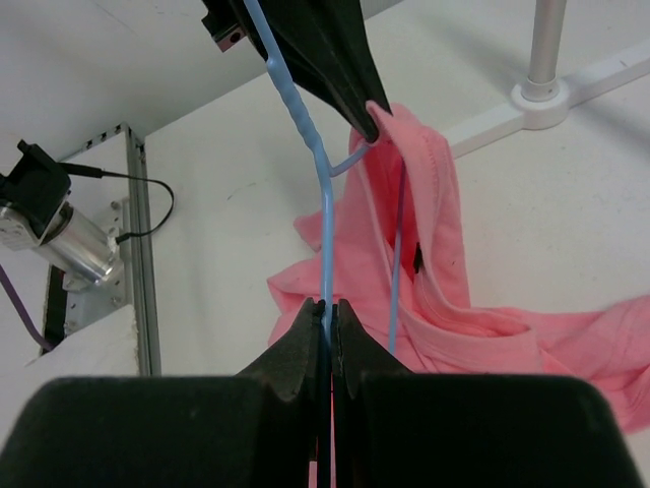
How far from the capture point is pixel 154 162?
2.058 feet

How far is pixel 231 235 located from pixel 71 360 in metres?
0.22

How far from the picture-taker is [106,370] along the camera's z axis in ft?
1.32

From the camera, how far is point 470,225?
0.37 meters

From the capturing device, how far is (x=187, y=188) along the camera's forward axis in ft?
1.82

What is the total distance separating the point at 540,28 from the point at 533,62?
0.118 ft

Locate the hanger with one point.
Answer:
(327,224)

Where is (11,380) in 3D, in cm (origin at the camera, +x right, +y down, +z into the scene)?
(-35.7, 15.0, 44.3)

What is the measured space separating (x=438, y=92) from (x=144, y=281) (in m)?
0.43

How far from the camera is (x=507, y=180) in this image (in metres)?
0.39

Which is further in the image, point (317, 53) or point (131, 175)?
point (131, 175)

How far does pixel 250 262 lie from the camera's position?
43.6cm

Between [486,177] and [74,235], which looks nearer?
[486,177]

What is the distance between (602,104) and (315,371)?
46.3 centimetres

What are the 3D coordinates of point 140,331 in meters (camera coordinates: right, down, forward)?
(-0.201, 0.091, 0.422)

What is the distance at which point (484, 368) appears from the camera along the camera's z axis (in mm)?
242

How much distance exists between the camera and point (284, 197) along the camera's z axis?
0.48 meters

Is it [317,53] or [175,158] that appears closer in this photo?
[317,53]
